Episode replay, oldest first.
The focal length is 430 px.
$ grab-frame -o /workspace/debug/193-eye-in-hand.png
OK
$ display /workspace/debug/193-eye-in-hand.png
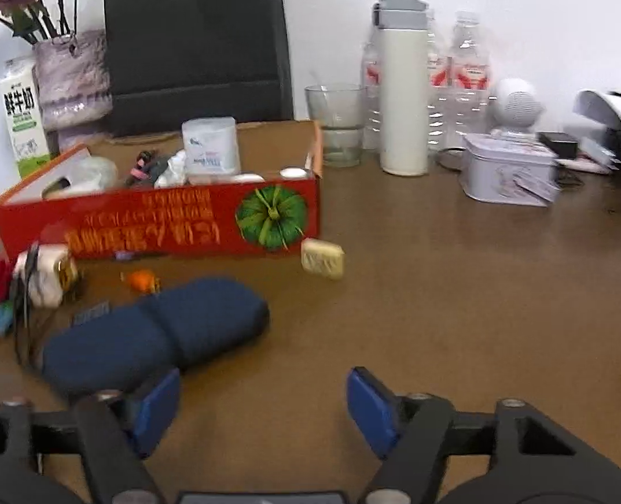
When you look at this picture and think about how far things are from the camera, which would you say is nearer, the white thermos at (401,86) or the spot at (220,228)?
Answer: the spot at (220,228)
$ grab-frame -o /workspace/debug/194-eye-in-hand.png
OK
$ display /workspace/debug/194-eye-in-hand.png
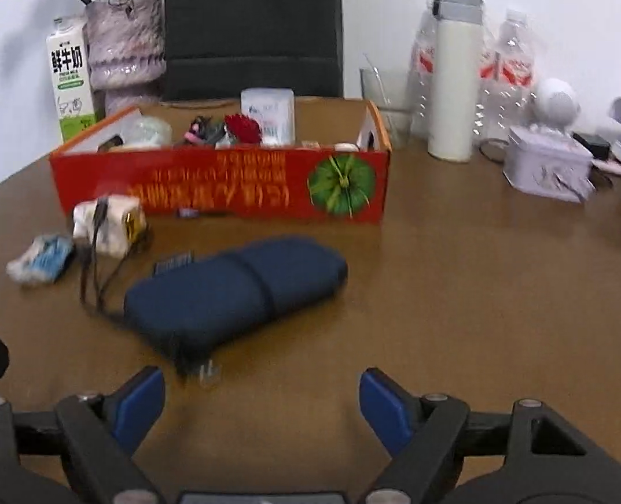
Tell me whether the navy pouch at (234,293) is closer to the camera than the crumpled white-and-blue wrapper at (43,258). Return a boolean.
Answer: true
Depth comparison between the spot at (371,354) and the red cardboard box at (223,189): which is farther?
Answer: the red cardboard box at (223,189)
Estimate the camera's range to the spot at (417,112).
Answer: 61.3 centimetres
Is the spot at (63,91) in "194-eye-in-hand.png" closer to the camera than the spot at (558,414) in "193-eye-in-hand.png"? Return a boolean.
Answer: false
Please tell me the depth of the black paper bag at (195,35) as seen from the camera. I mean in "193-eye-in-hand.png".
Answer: 51.5 centimetres
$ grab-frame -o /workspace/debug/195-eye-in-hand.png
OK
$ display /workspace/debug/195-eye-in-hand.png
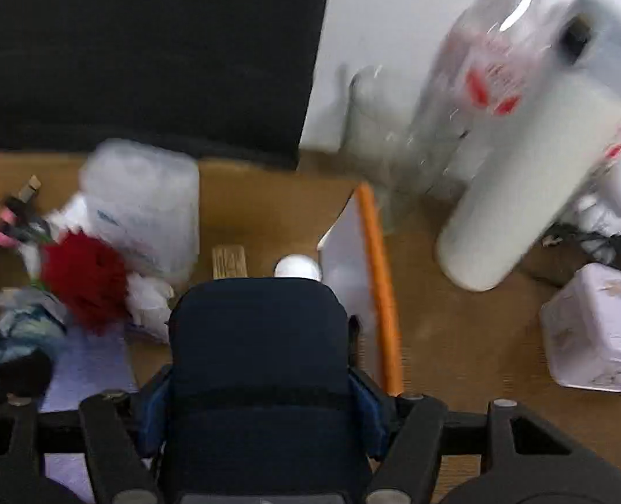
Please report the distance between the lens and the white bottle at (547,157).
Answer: 22.7 centimetres
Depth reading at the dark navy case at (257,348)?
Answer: 11.2 centimetres
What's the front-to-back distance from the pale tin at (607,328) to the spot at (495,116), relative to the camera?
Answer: 4.1 centimetres
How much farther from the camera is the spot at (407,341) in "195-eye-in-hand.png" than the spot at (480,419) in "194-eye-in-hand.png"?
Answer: 19.8 centimetres
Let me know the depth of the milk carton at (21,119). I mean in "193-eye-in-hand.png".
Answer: 58.5 centimetres
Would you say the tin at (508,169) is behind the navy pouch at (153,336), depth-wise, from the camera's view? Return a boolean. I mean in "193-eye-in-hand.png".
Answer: true
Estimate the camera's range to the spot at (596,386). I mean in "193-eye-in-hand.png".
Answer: 21.7 centimetres
